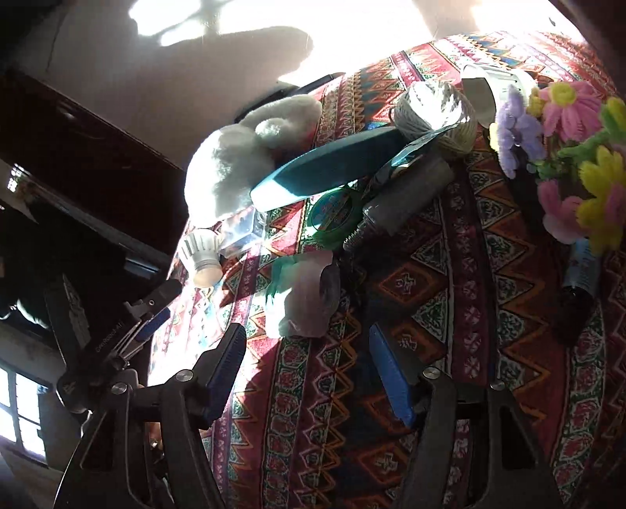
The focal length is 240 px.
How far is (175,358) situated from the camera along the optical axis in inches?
11.40

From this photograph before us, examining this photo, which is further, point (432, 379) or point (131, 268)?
point (131, 268)

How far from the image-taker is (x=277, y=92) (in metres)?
0.465

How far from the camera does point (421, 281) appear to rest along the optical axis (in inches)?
6.03

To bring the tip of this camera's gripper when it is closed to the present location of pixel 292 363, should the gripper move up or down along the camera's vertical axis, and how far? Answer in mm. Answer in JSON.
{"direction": "down", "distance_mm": 42}

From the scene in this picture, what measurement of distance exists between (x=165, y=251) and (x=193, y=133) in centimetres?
109.6

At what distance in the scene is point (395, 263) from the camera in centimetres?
17.2

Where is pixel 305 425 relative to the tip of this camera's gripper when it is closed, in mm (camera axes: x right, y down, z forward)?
(-3, 80, 18)

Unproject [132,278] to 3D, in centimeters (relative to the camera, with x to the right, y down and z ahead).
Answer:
(-128.5, 9.4, 141.8)

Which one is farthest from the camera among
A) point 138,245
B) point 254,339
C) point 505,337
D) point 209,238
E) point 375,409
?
point 138,245

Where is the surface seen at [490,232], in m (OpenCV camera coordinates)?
(0.130, -0.024, 0.134)

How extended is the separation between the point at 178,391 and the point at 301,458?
0.124 m

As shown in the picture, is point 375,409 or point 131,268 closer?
point 375,409

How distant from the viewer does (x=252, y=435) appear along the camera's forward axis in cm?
16.5

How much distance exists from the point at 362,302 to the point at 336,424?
91mm

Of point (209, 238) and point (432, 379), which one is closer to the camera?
point (432, 379)

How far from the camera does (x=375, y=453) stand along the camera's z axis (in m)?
0.112

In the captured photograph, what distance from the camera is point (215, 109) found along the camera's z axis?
0.517m

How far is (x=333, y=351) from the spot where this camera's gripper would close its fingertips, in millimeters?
49

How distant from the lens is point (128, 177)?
1015mm

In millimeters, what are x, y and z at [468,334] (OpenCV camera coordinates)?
(97, 41, 118)

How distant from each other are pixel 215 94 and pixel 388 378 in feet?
2.232

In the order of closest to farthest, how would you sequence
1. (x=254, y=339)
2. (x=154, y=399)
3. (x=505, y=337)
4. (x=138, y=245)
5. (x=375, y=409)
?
(x=154, y=399)
(x=505, y=337)
(x=375, y=409)
(x=254, y=339)
(x=138, y=245)

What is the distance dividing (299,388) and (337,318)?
6.2 centimetres

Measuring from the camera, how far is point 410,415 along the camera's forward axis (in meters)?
0.065

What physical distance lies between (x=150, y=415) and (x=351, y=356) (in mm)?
131

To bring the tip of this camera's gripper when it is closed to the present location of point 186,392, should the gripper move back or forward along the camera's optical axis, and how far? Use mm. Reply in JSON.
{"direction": "back", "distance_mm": 61}
